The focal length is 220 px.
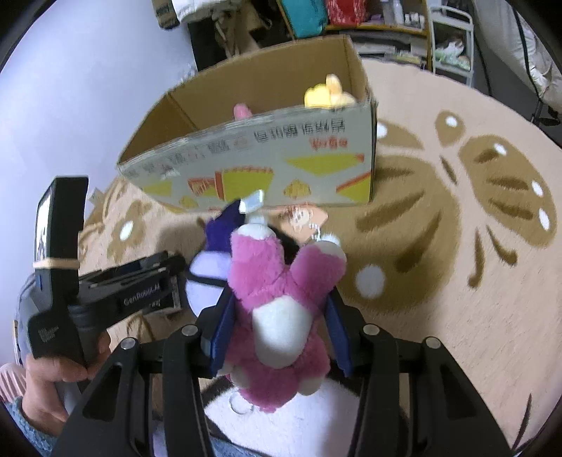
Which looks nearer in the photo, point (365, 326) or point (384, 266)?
point (365, 326)

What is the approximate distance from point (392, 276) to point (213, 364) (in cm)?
14.8

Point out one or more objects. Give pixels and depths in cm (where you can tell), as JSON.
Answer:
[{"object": "yellow plush", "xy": [326, 94], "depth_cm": 14.3}, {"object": "bead chain", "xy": [318, 232]}, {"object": "open cardboard box", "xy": [266, 165], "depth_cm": 15.5}, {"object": "pink plush bear", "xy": [260, 264], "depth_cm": 10.3}]

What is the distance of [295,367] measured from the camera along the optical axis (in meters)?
0.095

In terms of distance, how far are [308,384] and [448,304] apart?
0.410 feet

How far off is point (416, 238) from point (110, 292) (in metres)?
0.236

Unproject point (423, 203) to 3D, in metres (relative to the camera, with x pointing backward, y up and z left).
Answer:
(-0.170, 0.028, -0.134)

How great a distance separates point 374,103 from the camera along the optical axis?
9.6cm

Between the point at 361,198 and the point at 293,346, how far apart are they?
0.455ft

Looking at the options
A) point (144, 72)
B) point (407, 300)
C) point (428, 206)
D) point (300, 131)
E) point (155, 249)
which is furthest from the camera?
point (144, 72)

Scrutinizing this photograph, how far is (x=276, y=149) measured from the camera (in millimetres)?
138

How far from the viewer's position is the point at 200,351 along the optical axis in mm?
67

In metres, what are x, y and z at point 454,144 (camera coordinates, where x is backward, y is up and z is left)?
(-0.180, 0.106, -0.208)

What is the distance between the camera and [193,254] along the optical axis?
0.229 metres

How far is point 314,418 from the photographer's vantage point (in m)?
0.125

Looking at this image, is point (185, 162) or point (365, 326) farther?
point (185, 162)

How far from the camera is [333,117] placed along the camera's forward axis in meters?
0.107

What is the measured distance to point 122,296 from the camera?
108 mm
